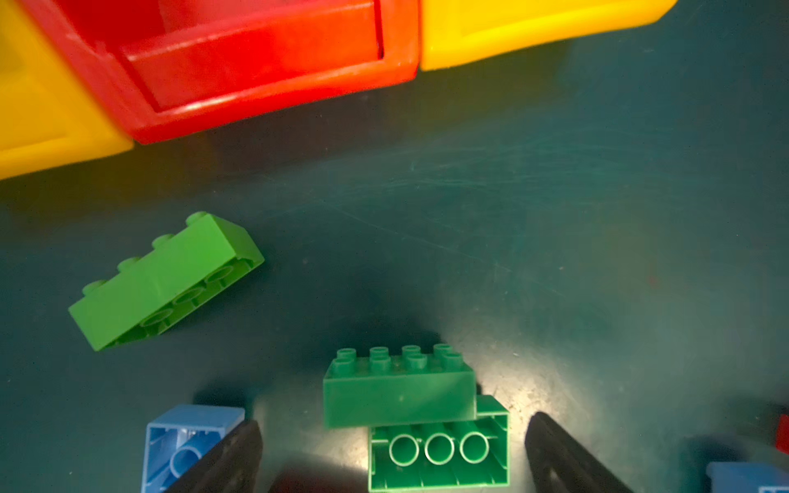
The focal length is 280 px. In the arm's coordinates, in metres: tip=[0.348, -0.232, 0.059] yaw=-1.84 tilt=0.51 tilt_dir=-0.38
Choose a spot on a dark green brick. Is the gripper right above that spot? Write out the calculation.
Dark green brick: at (399, 392)
Spot straight below the gripper: (385, 391)
Error right in the picture ≈ 0.005 m
Error up in the picture ≈ -0.001 m
Picture right, in the arm's axes = (cos(yaw), sin(yaw)) = (cos(-1.84), sin(-1.84)) = (-0.266, -0.964)
Picture up, in the arm's axes = (-sin(yaw), cos(yaw)) = (0.964, -0.266)
Move = error right × picture right + error up × picture up = 0.005 × (-0.266, -0.964) + (-0.001) × (0.964, -0.266) = (-0.002, -0.005) m
New position = tip + move = (0.348, -0.232) + (-0.002, -0.005) = (0.346, -0.237) m
Distance to move = √((-0.002)² + (-0.005)²) = 0.005 m
Lined up (within 0.02 m)? 0.005 < 0.02, so yes
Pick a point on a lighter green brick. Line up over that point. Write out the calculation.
Lighter green brick: at (167, 282)
Spot straight below the gripper: (385, 391)
Error right in the picture ≈ -0.085 m
Error up in the picture ≈ 0.043 m
Picture right, in the arm's axes = (cos(yaw), sin(yaw)) = (cos(-1.84), sin(-1.84)) = (-0.266, -0.964)
Picture up, in the arm's axes = (-sin(yaw), cos(yaw)) = (0.964, -0.266)
Move = error right × picture right + error up × picture up = -0.085 × (-0.266, -0.964) + 0.043 × (0.964, -0.266) = (0.064, 0.071) m
New position = tip + move = (0.348, -0.232) + (0.064, 0.071) = (0.412, -0.161) m
Distance to move = √(0.064² + 0.071²) = 0.096 m
Lined up already (within 0.02 m)? 0.096 ≥ 0.02, so no
